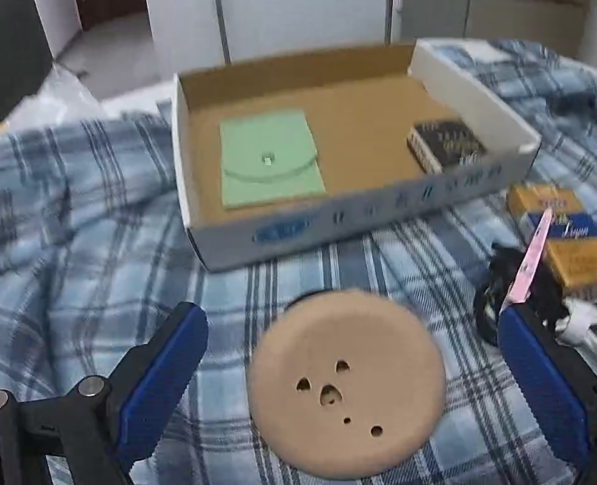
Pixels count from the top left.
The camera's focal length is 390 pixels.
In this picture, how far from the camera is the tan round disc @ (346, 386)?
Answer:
From where the picture was taken, the tan round disc @ (346, 386) is about 145mm away.
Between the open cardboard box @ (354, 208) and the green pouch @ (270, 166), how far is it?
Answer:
The distance of the green pouch @ (270, 166) from the open cardboard box @ (354, 208) is about 83mm.
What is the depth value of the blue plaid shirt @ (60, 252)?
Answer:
In this image, the depth of the blue plaid shirt @ (60, 252) is roughly 222mm.
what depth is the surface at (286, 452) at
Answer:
The surface at (286, 452) is at a depth of 136mm.
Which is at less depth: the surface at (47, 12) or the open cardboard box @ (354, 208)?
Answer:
In the depth comparison of the surface at (47, 12) and the open cardboard box @ (354, 208), the closer one is the open cardboard box @ (354, 208).
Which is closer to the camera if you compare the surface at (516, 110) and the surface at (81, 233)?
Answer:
Of the surface at (516, 110) and the surface at (81, 233), the shallower in depth is the surface at (81, 233).
